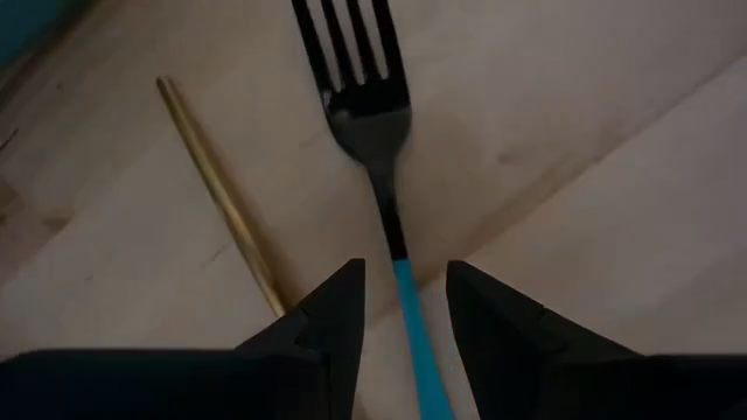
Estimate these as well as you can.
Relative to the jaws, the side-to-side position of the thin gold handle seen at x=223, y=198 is 2.3 inches left.
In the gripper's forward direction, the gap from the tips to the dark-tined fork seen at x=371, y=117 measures 0.8 inches.
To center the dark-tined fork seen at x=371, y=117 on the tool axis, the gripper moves 0.4 inches left and 1.7 inches up.
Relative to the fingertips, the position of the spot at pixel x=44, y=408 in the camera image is lower.
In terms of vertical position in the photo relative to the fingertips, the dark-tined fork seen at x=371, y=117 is further up.
